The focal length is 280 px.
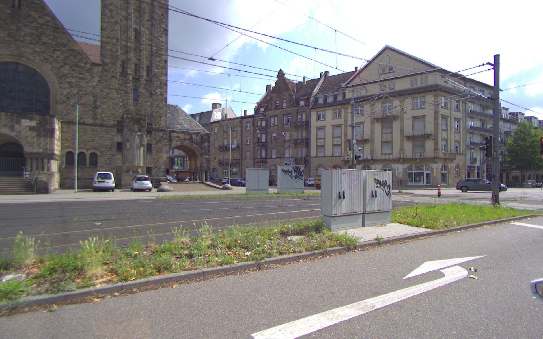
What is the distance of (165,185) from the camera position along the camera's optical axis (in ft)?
91.9

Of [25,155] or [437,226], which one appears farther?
[25,155]

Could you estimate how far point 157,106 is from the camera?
110 ft

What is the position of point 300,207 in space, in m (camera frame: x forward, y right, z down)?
(11.27, 1.10, 1.40)

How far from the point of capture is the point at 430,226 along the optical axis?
7018 mm

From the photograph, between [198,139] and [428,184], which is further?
[428,184]

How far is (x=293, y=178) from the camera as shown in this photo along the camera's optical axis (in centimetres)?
2085

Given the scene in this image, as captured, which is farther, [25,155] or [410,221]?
[25,155]

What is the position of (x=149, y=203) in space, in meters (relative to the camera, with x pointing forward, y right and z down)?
(12.34, -5.49, 1.35)

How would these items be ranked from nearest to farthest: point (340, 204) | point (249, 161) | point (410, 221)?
point (340, 204) → point (410, 221) → point (249, 161)

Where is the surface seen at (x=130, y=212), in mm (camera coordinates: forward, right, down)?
(9231, -4735, 1316)

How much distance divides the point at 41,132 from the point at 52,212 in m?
21.6

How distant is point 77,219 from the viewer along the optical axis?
7.75 m

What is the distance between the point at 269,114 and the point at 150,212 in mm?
56161

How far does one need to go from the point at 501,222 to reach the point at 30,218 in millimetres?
13660

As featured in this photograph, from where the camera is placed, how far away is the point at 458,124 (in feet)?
160

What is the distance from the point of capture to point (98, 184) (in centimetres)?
2600

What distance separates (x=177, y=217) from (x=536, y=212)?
41.6 feet

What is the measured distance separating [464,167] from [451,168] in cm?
432

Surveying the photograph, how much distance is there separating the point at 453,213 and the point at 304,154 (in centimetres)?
5002

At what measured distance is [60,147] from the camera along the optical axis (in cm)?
2871

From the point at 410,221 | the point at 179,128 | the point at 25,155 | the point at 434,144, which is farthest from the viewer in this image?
the point at 434,144

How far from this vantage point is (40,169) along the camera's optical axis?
2391cm
